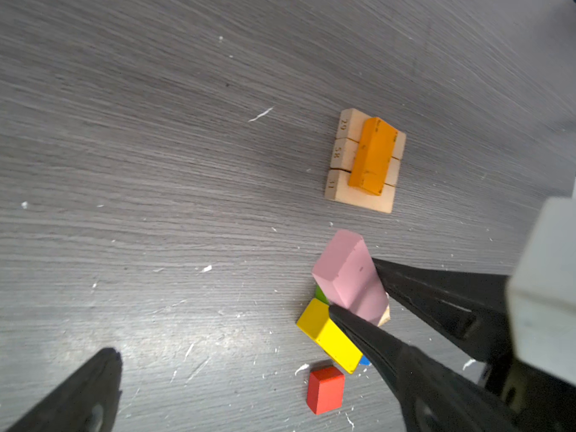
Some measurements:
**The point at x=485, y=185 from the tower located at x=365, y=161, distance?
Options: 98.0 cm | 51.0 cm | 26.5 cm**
26.5 cm

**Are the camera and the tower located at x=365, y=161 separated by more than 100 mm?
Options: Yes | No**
Yes

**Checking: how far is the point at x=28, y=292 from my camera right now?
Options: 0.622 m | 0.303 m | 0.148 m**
0.148 m

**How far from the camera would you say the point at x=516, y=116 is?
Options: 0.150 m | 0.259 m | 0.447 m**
0.447 m

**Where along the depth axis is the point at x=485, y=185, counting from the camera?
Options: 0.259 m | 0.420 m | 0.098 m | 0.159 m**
0.420 m

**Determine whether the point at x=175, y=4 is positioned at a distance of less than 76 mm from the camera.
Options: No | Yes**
No

